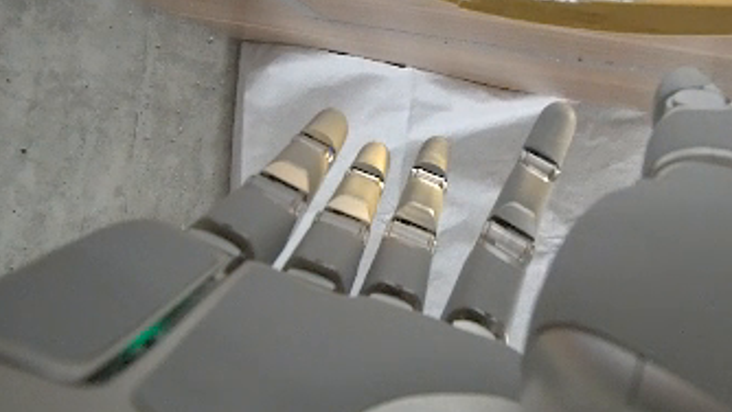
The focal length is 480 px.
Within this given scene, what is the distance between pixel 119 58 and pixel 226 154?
222 millimetres

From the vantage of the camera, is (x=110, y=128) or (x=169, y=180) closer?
(x=110, y=128)

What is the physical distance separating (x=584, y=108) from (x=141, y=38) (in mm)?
534

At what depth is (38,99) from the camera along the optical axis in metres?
0.490

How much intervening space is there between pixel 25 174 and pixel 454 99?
1.476 feet

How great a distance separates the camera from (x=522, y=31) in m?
0.320

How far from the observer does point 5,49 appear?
1.492ft

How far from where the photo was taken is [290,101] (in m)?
0.676

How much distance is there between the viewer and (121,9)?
54.7 centimetres

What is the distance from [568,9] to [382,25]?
21.7 cm

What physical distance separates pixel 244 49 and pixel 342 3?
1.251 ft

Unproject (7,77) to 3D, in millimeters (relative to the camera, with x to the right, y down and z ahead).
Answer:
(-286, -100, 462)

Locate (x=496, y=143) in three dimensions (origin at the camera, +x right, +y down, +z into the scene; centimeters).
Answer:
(18.2, -8.0, 64.5)

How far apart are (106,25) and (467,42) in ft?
1.200

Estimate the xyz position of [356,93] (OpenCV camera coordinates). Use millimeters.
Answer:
(-8, -140, 656)

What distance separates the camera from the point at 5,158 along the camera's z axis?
477mm

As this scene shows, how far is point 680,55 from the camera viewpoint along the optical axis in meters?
0.289

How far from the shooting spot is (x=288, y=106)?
2.224 ft

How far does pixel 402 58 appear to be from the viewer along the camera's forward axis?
0.564 meters

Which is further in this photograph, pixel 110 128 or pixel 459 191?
pixel 459 191
